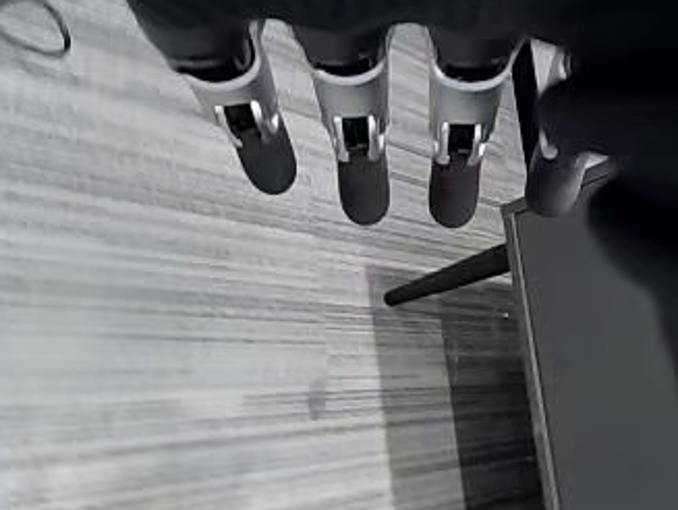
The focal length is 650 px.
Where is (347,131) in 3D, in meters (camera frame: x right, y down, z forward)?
(0.003, -0.030, 0.164)

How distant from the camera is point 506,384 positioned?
39.70 inches

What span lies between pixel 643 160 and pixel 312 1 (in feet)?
0.169

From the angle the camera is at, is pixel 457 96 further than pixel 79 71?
No

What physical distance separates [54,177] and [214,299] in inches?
7.52

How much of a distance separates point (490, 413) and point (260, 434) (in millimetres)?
406

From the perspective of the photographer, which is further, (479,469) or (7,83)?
(479,469)

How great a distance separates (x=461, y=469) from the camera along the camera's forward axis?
0.895m

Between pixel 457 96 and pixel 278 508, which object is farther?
pixel 278 508

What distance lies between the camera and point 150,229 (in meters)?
0.711

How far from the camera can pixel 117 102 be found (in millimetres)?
729

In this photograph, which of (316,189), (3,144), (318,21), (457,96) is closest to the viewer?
(318,21)

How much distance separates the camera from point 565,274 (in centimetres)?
68.8

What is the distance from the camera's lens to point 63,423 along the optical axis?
1.991ft

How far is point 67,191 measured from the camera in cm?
67.3

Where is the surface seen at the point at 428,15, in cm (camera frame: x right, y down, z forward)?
(1.2, -3.2, 8.9)

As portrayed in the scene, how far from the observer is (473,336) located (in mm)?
981

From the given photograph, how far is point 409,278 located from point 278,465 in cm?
33.3

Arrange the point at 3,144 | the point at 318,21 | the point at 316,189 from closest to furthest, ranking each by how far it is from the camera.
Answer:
the point at 318,21 < the point at 3,144 < the point at 316,189

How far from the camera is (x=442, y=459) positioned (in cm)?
87.7

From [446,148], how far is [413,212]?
79.5cm

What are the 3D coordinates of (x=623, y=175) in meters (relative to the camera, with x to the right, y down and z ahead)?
(0.029, -0.008, 0.064)

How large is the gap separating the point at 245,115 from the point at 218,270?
601mm
